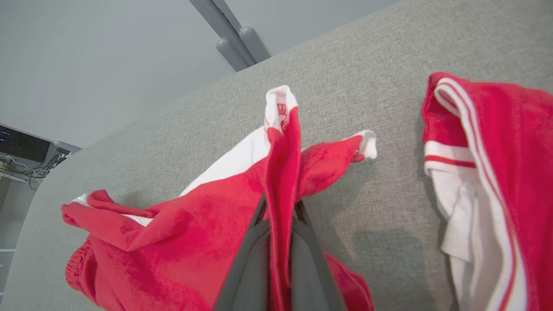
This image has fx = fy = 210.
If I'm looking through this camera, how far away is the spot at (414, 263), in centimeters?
11.4 centimeters
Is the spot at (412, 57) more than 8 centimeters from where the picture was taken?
yes
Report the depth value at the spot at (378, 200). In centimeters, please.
13.4 centimeters
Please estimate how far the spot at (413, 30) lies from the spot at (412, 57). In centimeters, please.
3.5 centimeters
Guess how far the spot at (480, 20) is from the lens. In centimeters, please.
15.3 centimeters
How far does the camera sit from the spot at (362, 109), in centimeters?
16.7 centimeters
